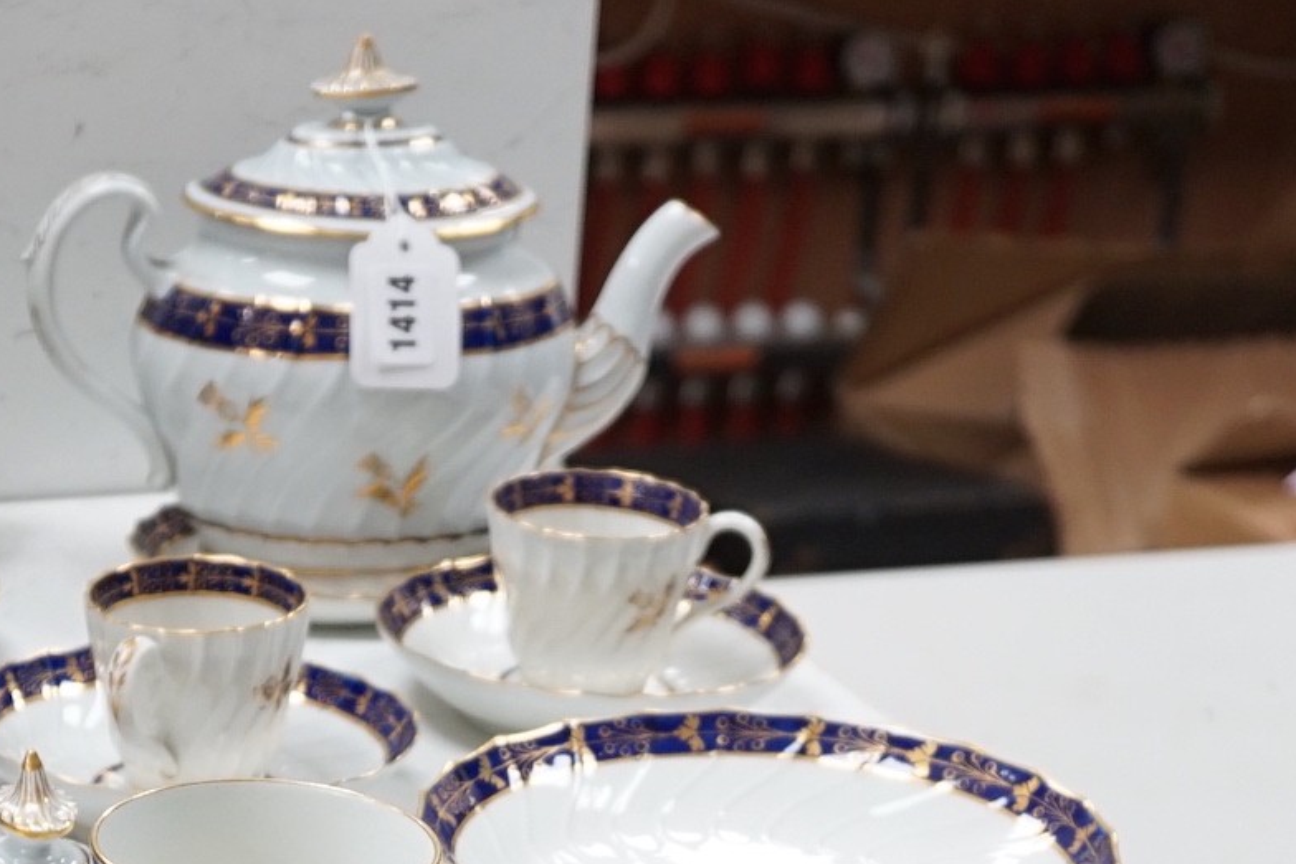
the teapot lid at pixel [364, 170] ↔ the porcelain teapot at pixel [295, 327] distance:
0.06 m
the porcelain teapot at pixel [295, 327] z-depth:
1.50 m
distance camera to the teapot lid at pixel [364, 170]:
1.51 m
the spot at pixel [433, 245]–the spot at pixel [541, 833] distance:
0.26 m
